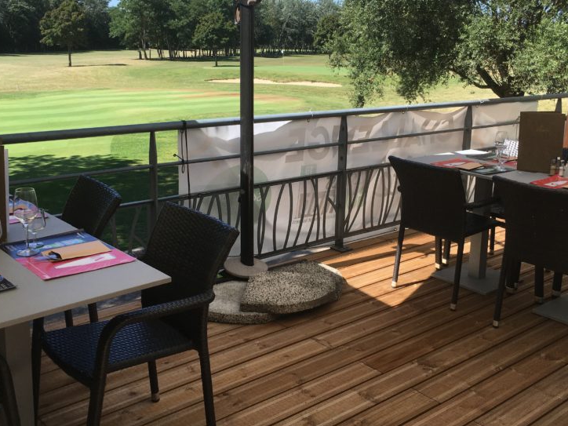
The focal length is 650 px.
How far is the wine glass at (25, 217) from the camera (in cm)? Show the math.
Opposite edges: (25, 187), (25, 256)
Actual span ≈ 23.6 cm
Span in pixels = 256 - 187 = 69 px
Distance = focal length × actual span / span in pixels = 650 × 23.6 / 69 = 222.3 cm
